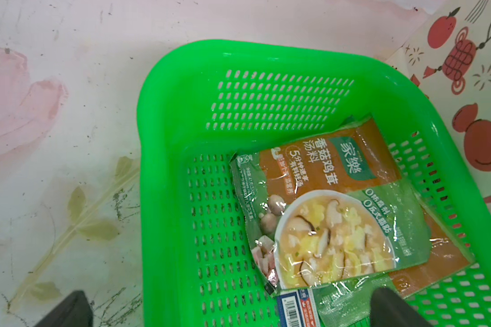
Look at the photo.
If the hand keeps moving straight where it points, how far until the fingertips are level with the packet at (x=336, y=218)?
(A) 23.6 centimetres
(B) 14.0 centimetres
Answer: (B)
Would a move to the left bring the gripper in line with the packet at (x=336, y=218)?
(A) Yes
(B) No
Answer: (B)
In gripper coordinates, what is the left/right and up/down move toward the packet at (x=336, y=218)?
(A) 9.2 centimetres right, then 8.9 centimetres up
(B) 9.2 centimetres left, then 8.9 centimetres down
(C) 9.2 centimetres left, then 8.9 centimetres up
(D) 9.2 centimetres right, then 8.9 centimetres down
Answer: (D)
